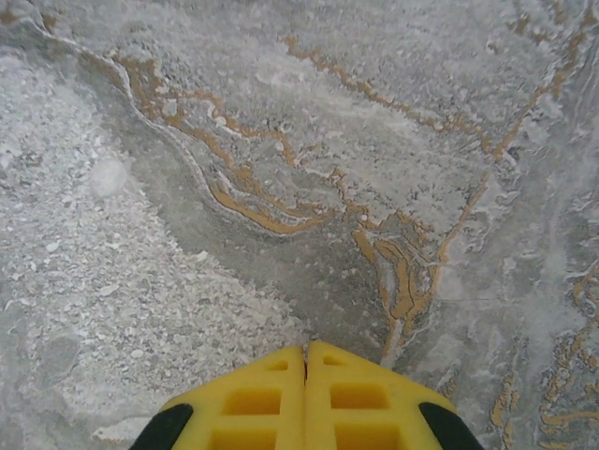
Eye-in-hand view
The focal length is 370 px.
(1) What depth does the camera see point (39, 191) at?
(A) 114 mm (B) 218 mm
Solution: (A) 114 mm
(2) At what distance from the camera does point (253, 234) appear?
(A) 107 mm (B) 35 mm (C) 20 mm (D) 61 mm
Solution: (A) 107 mm
(3) what is distance of point (182, 377) to the camera
(A) 102 mm (B) 56 mm (C) 184 mm (D) 332 mm
Solution: (A) 102 mm
(4) Please report the distance between the lens and point (212, 317).
(A) 175 mm (B) 104 mm
Solution: (B) 104 mm
(5) Depth of point (466, 291) from the viewer?
(A) 180 mm (B) 323 mm (C) 100 mm
Solution: (C) 100 mm
(6) Tell me the distance from the viewpoint to point (35, 218).
(A) 237 mm (B) 112 mm
Solution: (B) 112 mm
(7) Using depth, how far is point (558, 380) from point (212, 317)?
(A) 163 mm (B) 282 mm (C) 94 mm
Solution: (C) 94 mm
(8) Estimate how far from the lens point (558, 380) is.
(A) 43 mm (B) 95 mm (C) 20 mm (D) 208 mm
Solution: (B) 95 mm
